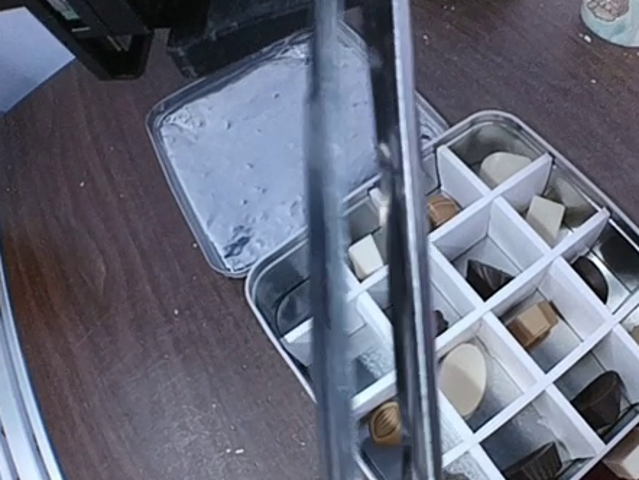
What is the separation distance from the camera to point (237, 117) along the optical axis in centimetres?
38.1

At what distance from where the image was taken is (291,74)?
391 millimetres

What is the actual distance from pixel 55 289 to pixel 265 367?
0.631 feet

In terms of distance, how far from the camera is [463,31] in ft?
1.255

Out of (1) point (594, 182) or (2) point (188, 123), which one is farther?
(2) point (188, 123)

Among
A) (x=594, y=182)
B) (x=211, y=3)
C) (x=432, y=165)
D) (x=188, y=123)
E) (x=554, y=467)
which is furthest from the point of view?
(x=188, y=123)

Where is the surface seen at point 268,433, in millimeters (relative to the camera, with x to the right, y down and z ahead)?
(-31, 110, 266)

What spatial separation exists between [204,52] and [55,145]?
39.4 cm

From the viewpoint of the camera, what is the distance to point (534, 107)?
0.330 m

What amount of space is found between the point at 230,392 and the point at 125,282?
0.119 m

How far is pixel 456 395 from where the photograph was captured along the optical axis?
0.764 feet

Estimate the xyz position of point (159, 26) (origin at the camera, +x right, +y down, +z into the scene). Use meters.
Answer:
(-0.039, -0.051, 0.107)

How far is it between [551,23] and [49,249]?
469mm

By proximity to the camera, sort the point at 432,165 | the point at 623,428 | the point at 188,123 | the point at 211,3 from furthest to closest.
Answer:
the point at 188,123 > the point at 432,165 > the point at 623,428 > the point at 211,3

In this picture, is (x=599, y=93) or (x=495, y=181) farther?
(x=599, y=93)

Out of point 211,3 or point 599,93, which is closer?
point 211,3

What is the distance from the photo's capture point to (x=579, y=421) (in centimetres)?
18.6

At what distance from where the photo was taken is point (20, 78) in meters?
0.502

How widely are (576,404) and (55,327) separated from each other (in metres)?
0.354

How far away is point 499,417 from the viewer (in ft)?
0.645

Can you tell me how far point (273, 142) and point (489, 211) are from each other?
0.175 metres

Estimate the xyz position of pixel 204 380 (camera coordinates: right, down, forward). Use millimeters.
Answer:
(-72, 85, 289)

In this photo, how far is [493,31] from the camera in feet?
1.235
